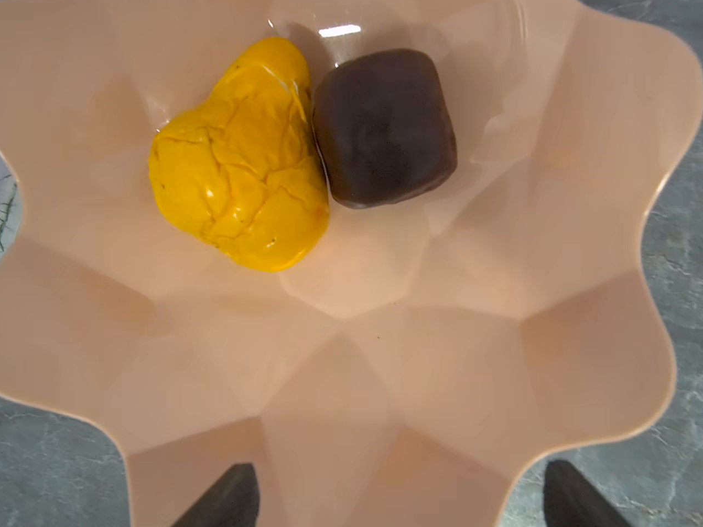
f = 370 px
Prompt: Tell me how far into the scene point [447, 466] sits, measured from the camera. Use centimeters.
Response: ~15 cm

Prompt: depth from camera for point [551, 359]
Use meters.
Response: ~0.14 m

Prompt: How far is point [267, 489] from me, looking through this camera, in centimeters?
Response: ~16 cm

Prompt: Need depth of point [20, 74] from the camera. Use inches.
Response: ~6 in

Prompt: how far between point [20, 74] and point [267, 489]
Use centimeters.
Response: ~17 cm

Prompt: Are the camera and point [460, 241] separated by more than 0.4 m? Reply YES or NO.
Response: NO

